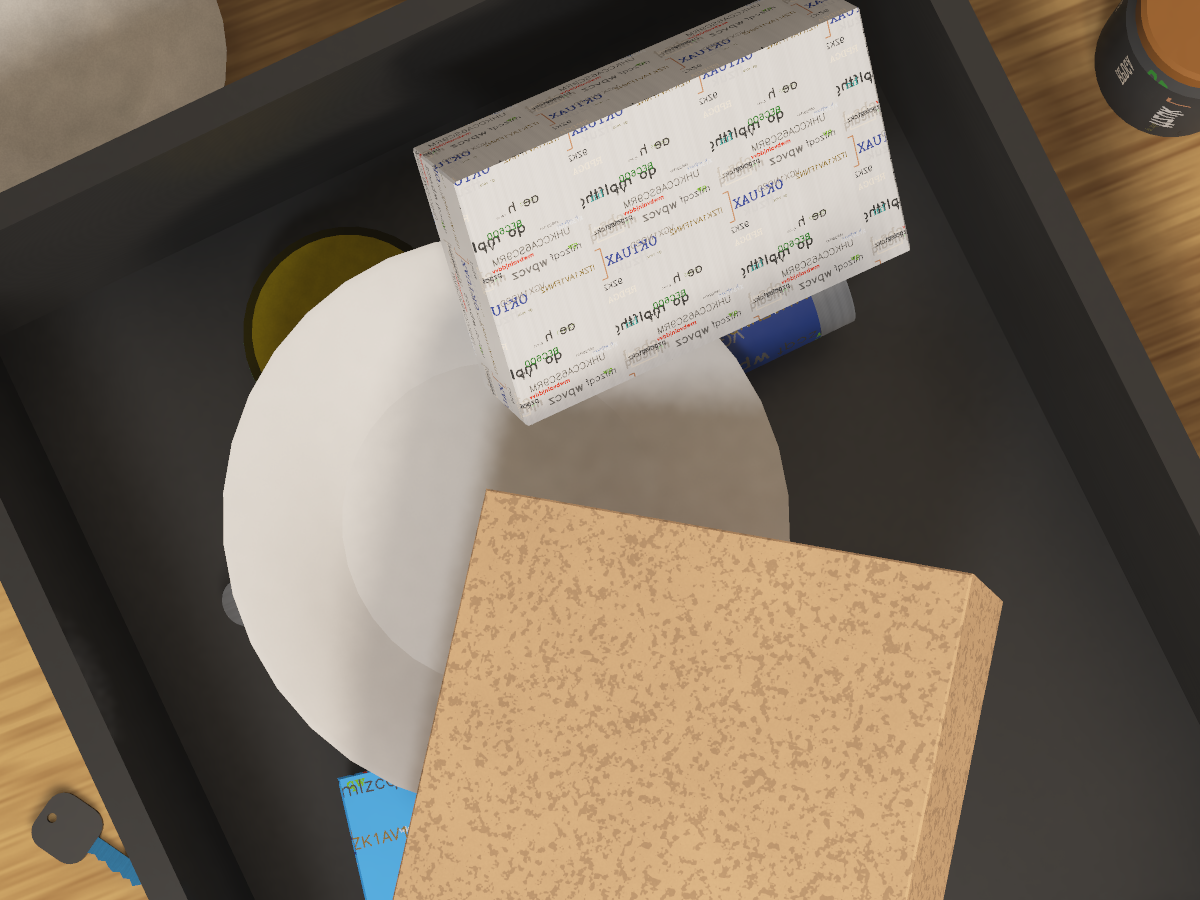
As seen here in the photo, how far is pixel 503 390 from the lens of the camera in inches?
43.20

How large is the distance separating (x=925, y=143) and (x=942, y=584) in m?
0.260

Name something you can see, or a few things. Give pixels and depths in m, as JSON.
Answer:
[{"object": "key", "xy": [78, 835], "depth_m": 1.213}]

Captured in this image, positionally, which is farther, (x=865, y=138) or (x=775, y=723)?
(x=865, y=138)

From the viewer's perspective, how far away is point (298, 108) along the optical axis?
43.31 inches

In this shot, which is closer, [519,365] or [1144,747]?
[519,365]

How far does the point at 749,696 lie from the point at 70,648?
240mm

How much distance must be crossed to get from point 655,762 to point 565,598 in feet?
0.220

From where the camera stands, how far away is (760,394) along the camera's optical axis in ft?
4.037

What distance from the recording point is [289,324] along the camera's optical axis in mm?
1198

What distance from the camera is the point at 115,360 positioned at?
48.50 inches

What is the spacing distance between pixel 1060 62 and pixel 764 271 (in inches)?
8.42

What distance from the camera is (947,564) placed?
1.224 meters

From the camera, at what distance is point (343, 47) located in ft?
3.524

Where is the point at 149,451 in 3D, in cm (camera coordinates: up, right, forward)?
(-0.1, -18.5, 122.8)

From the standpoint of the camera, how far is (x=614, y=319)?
3.566 feet

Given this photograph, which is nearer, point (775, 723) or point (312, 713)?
point (775, 723)

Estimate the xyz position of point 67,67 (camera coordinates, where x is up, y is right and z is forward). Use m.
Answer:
(0.158, -0.221, 1.242)
